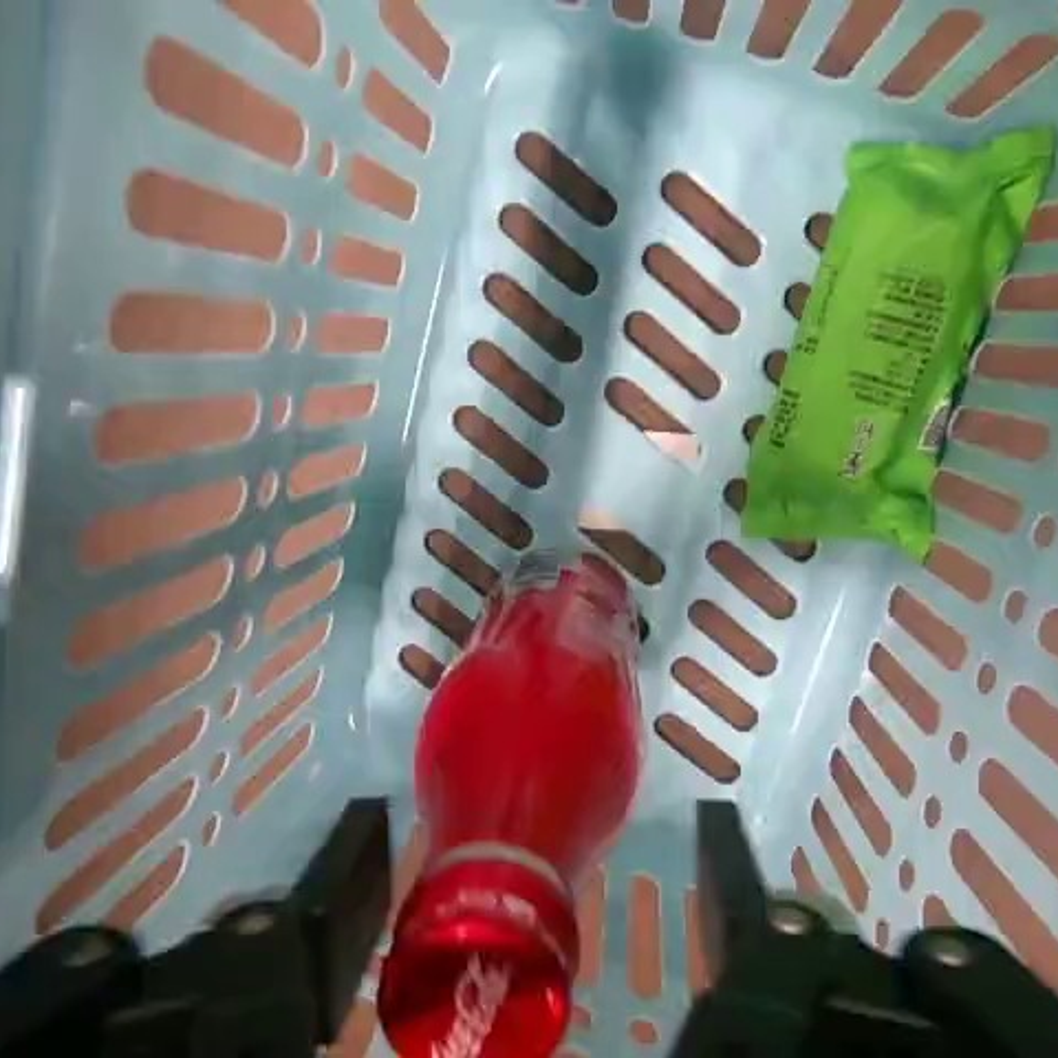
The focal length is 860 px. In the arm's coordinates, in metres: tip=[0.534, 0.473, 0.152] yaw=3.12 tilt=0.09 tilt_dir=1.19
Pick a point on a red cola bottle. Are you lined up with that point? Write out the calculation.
Red cola bottle: pixel (527, 772)
Going straight down, the gripper lands at: (547, 831)
Error right in the picture ≈ -0.003 m
Error up in the picture ≈ 0.012 m
Picture right, in the arm's axes = (cos(yaw), sin(yaw)) = (cos(3.12), sin(3.12)) = (-1.000, 0.022)
Picture up, in the arm's axes = (-sin(yaw), cos(yaw)) = (-0.022, -1.000)
Move = error right × picture right + error up × picture up = -0.003 × (-1.000, 0.022) + 0.012 × (-0.022, -1.000) = (0.003, -0.012) m
Goal = tip + move = (0.534, 0.473) + (0.003, -0.012) = (0.537, 0.461) m
Length of the move = √(0.003² + (-0.012)²) = 0.012 m
Lined up (within 0.02 m)? 0.012 < 0.02, so yes
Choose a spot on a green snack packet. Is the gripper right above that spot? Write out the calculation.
Green snack packet: pixel (889, 340)
Going straight down, the gripper lands at: (547, 831)
Error right in the picture ≈ 0.086 m
Error up in the picture ≈ 0.089 m
Picture right, in the arm's axes = (cos(yaw), sin(yaw)) = (cos(3.12), sin(3.12)) = (-1.000, 0.022)
Picture up, in the arm's axes = (-sin(yaw), cos(yaw)) = (-0.022, -1.000)
Move = error right × picture right + error up × picture up = 0.086 × (-1.000, 0.022) + 0.089 × (-0.022, -1.000) = (-0.088, -0.087) m
Goal = tip + move = (0.534, 0.473) + (-0.088, -0.087) = (0.446, 0.386) m
Length of the move = √((-0.088)² + (-0.087)²) = 0.124 m
Lined up (within 0.02 m)? 0.124 ≥ 0.02, so no
